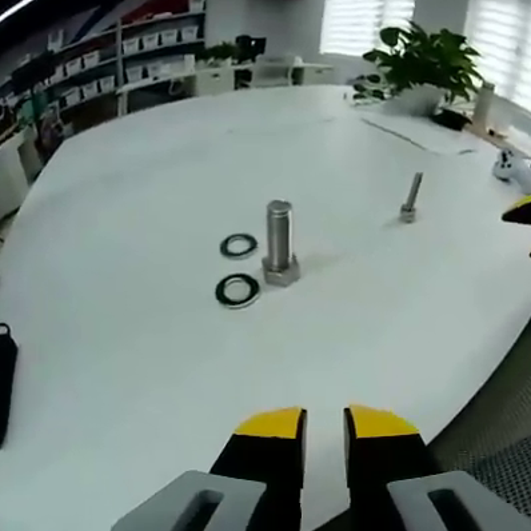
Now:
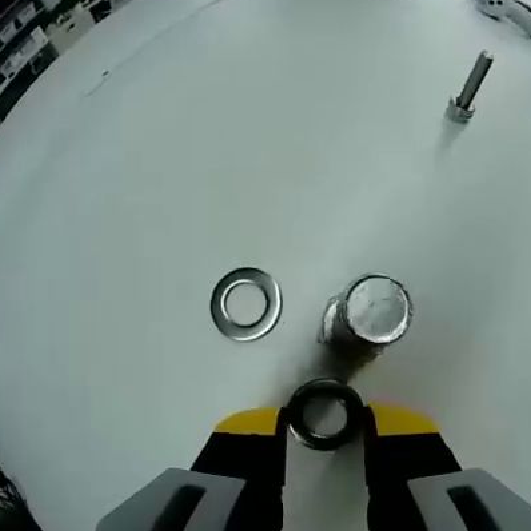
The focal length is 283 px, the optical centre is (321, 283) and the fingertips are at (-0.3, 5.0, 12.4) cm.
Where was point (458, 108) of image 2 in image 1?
[405, 212]
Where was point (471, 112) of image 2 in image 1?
[413, 215]
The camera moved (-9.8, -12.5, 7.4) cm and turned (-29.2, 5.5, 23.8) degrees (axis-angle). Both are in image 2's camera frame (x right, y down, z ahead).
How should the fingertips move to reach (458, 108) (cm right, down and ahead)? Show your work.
Match in image 1: (405, 212)
Lens distortion: too large to triangulate
Depth ≈ 15.3 cm
Right of the camera ≈ 9.6 cm
Down from the camera ≈ -12.2 cm
Offset = (right, down, depth) − fingertips = (9.6, -12.2, 15.3) − (-0.3, 5.0, 12.4) = (9.9, -17.2, 2.9) cm
Is that point where the fingertips would close? no
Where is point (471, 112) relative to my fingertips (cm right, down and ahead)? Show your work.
Match in image 1: (413, 215)
Lens distortion: too large to triangulate
Depth ≈ 15.4 cm
Right of the camera ≈ 10.8 cm
Down from the camera ≈ -12.2 cm
Offset = (right, down, depth) − fingertips = (10.8, -12.2, 15.4) − (-0.3, 5.0, 12.4) = (11.1, -17.2, 3.0) cm
Is that point where the fingertips would close? no
